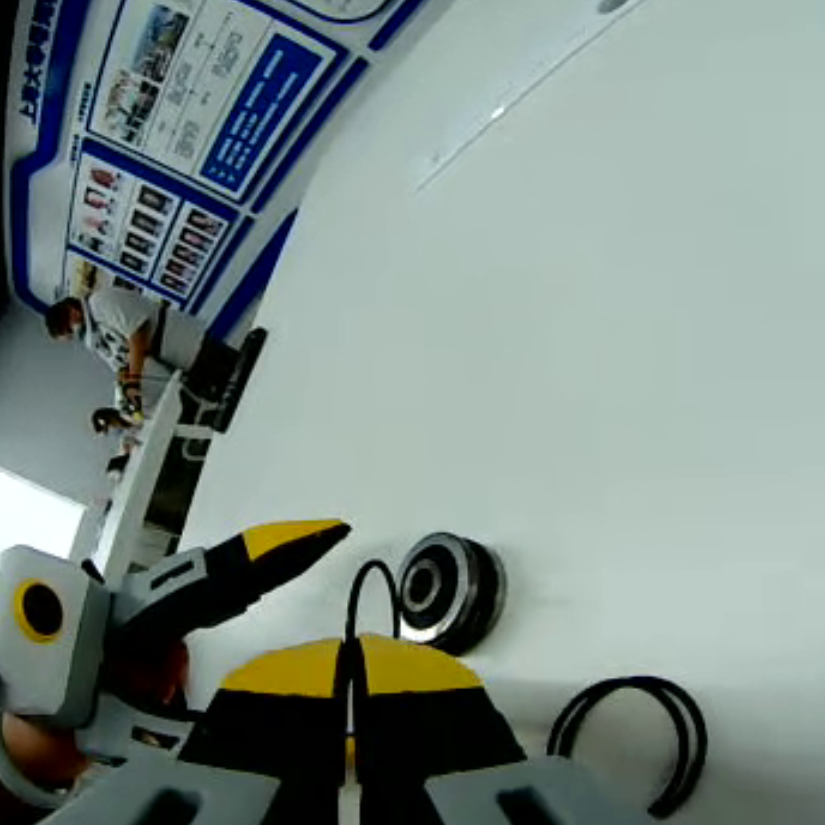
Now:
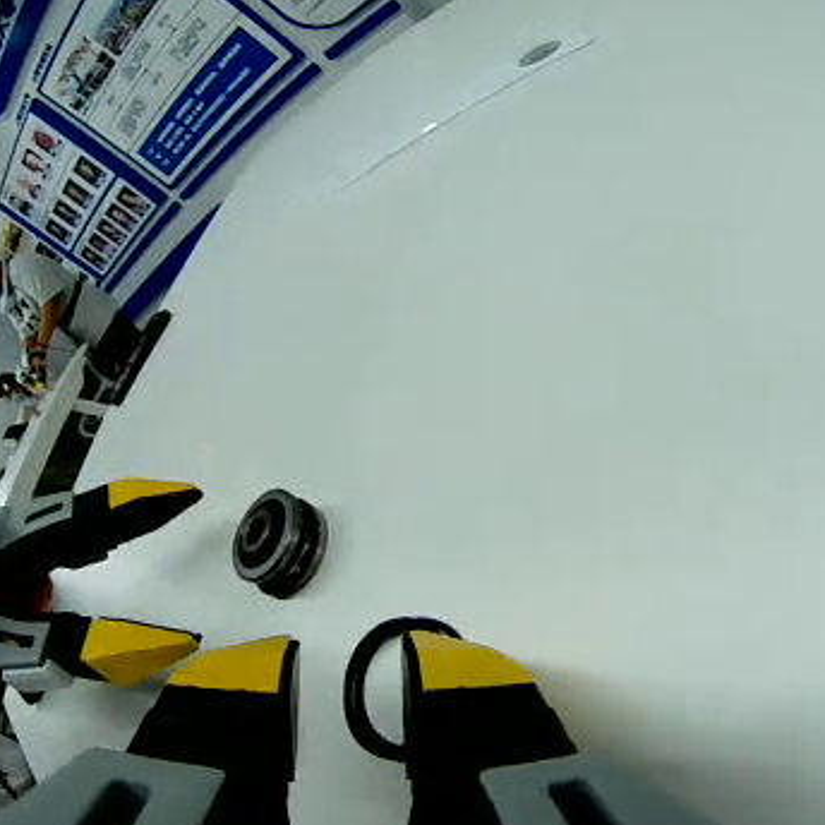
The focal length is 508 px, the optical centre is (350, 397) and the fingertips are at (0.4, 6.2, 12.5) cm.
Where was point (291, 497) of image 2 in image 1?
[458, 540]
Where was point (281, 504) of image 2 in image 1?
[449, 551]
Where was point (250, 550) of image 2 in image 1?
[418, 609]
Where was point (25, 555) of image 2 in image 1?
[154, 622]
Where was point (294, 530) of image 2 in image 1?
[471, 580]
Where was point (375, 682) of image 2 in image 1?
[585, 748]
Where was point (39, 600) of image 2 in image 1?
[175, 666]
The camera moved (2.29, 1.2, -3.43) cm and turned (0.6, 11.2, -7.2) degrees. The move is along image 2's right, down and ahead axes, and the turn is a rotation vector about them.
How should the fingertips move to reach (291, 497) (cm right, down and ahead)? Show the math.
Match in image 1: (458, 540)
Lens distortion: too large to triangulate
Depth ≈ 20.1 cm
Right of the camera = (x − centre x) × depth ÷ focal length = (291 − 350) × 20.1 ÷ 508 = -2.3 cm
Down from the camera = (y − centre y) × depth ÷ focal length = (497 − 397) × 20.1 ÷ 508 = 4.0 cm
From the fingertips = (right, down, depth) − fingertips = (-2.3, 4.0, 20.1) − (0.4, 6.2, 12.5) = (-2.7, -2.2, 7.6) cm
Would closing now pinch that exact spot? no
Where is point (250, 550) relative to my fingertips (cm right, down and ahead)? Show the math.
Match in image 1: (418, 609)
Lens distortion: too large to triangulate
Depth ≈ 19.8 cm
Right of the camera ≈ -4.1 cm
Down from the camera ≈ 6.3 cm
From the fingertips = (right, down, depth) − fingertips = (-4.1, 6.3, 19.8) − (0.4, 6.2, 12.5) = (-4.5, 0.1, 7.3) cm
Would closing now pinch that exact spot? no
